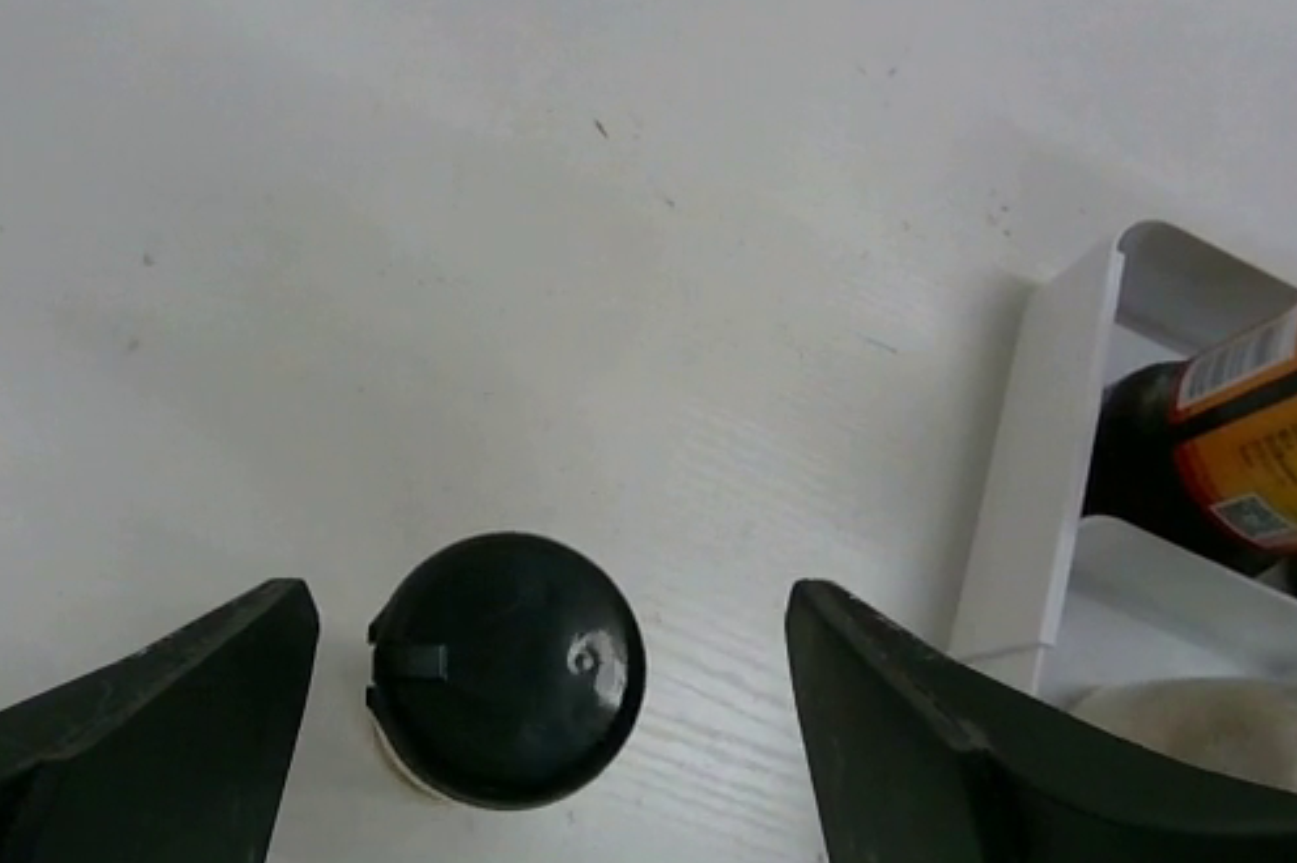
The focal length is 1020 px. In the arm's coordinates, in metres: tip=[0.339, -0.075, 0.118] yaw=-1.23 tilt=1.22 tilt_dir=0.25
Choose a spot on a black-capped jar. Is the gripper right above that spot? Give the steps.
Black-capped jar: pixel (508, 670)
Going straight down, the gripper lands at: (542, 608)
Error right in the image ≈ -0.006 m
Error up in the image ≈ -0.010 m
Image right, in the arm's axes = (cos(yaw), sin(yaw)) = (cos(-1.23), sin(-1.23)) = (0.334, -0.942)
Image up, in the arm's axes = (-sin(yaw), cos(yaw)) = (0.942, 0.334)
Move = error right × image right + error up × image up = -0.006 × (0.334, -0.942) + (-0.010) × (0.942, 0.334) = (-0.011, 0.002) m
Goal = tip + move = (0.339, -0.075) + (-0.011, 0.002) = (0.328, -0.073) m
Length of the move = √((-0.011)² + 0.002²) = 0.011 m
Lined up (within 0.02 m)? 0.011 < 0.02, so yes
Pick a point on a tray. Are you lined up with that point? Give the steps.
Tray: pixel (1049, 451)
Going straight down, the gripper lands at: (542, 608)
Error right in the image ≈ 0.150 m
Error up in the image ≈ 0.064 m
Image right, in the arm's axes = (cos(yaw), sin(yaw)) = (cos(-1.23), sin(-1.23)) = (0.334, -0.942)
Image up, in the arm's axes = (-sin(yaw), cos(yaw)) = (0.942, 0.334)
Move = error right × image right + error up × image up = 0.150 × (0.334, -0.942) + 0.064 × (0.942, 0.334) = (0.110, -0.120) m
Goal = tip + move = (0.339, -0.075) + (0.110, -0.120) = (0.449, -0.195) m
Length of the move = √(0.110² + (-0.120)²) = 0.163 m
Lined up (within 0.02 m)? 0.163 ≥ 0.02, so no
